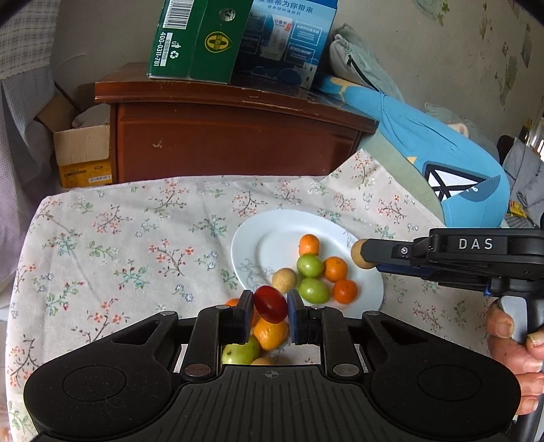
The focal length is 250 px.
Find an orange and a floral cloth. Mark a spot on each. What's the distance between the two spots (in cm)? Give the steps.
Orange: at (335, 272), depth ~ 29.7 cm
Floral cloth: at (110, 257), depth ~ 25.0 cm
Difference across the image ~ 26.3 cm
Depth difference = 29.7 - 25.0 = 4.7 cm
Total distance = sqrt(difference across the image**2 + depth difference**2) = sqrt(26.3**2 + 4.7**2) = 26.7 cm
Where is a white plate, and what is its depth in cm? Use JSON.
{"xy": [265, 243], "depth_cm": 33.1}
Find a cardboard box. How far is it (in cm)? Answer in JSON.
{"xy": [199, 34], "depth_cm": 23.5}
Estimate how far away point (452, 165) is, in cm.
32.4
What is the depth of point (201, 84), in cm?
28.1
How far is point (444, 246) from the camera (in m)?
0.117
